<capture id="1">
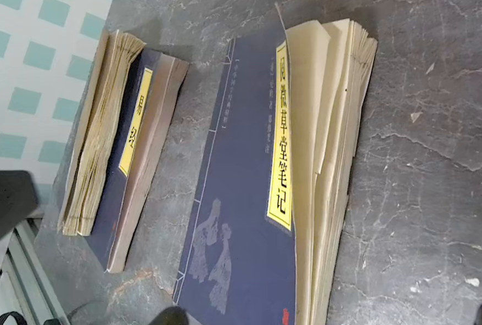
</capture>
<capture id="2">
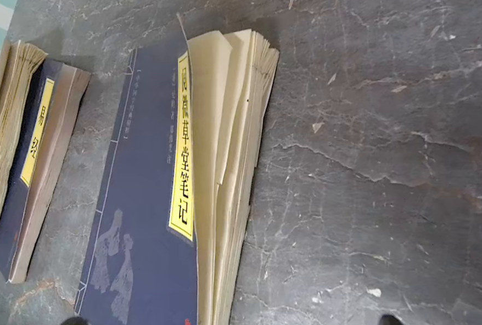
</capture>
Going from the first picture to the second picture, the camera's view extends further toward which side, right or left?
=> right
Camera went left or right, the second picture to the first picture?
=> left
